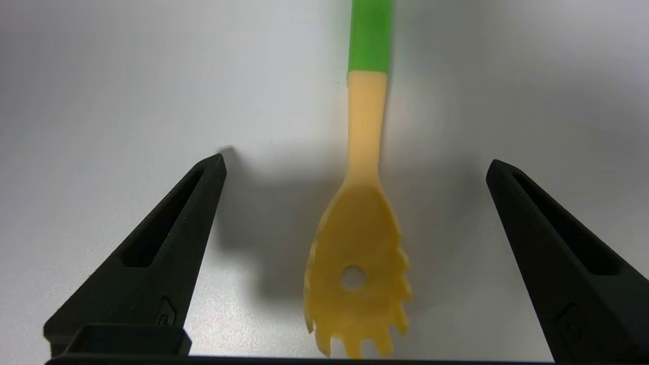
1. i need the depth for the pasta spoon at <361, 238>
(in cm)
12.5 centimetres.
2. Which is closer to the camera if you compare pixel <56, 342> and pixel <358, 143>?
Pixel <56, 342>.
3. how far away is pixel <527, 106> from the camera in this shot
(in cm)
14.6 centimetres.
4. Give me the depth of pixel <156, 30>. (in cm)
12.7 centimetres.
5. From the camera's point of view, is pixel <334, 264> or pixel <541, 266> farther away?
Pixel <334, 264>.
